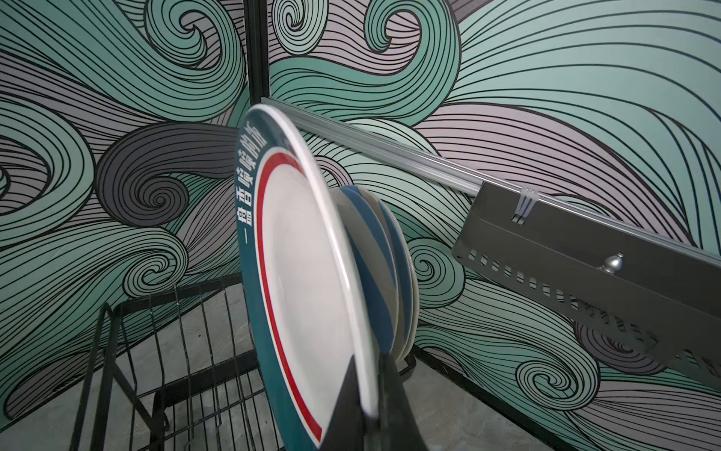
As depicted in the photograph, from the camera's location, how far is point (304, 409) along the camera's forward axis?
168 millimetres

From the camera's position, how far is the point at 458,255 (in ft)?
1.003

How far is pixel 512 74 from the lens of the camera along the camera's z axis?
33.7 cm

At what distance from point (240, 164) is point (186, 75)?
388 mm

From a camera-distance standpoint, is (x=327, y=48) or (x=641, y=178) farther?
(x=327, y=48)

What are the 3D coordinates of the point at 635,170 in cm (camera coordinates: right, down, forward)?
(32.4, -6.0, 31.0)

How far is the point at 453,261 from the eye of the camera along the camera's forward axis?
0.488 meters

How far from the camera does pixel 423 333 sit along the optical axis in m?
0.583

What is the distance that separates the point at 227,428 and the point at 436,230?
0.464 meters

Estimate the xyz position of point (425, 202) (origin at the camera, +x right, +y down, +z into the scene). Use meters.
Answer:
(0.102, -0.035, 0.470)

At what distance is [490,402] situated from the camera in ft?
1.712

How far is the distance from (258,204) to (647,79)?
419mm

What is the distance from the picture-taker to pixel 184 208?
51.5 cm

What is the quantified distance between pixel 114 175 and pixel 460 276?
61.1 centimetres

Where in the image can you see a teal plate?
(308, 282)

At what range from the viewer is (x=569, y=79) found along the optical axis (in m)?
0.311

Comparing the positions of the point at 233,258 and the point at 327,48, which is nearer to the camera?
the point at 327,48

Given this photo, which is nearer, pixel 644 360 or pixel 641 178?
pixel 641 178
